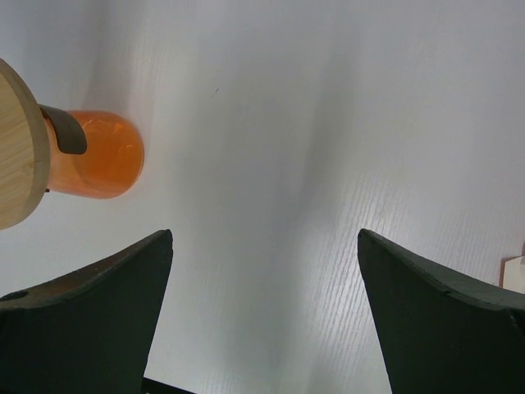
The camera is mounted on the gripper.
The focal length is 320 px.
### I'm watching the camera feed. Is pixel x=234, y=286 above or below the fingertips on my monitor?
Below.

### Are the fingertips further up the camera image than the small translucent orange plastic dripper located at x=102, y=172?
No.

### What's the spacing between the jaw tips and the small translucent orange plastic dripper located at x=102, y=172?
20 cm.

